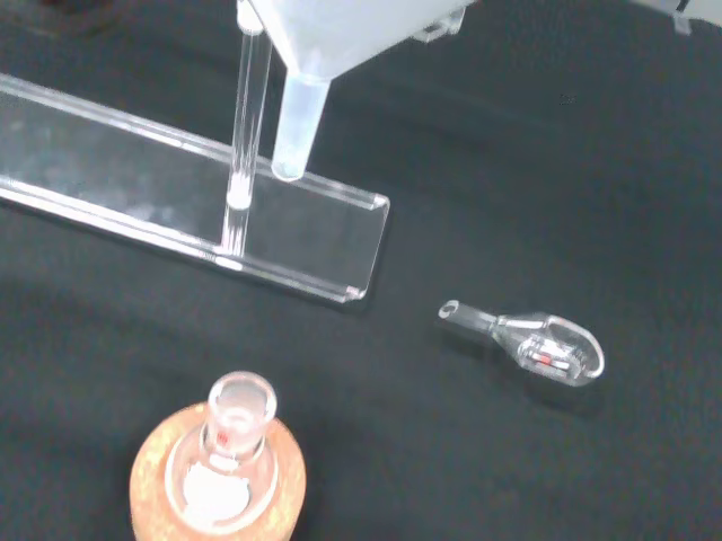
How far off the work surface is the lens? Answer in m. 0.338
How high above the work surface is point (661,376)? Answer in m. 0.000
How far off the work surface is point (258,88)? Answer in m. 0.102
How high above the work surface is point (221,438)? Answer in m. 0.060
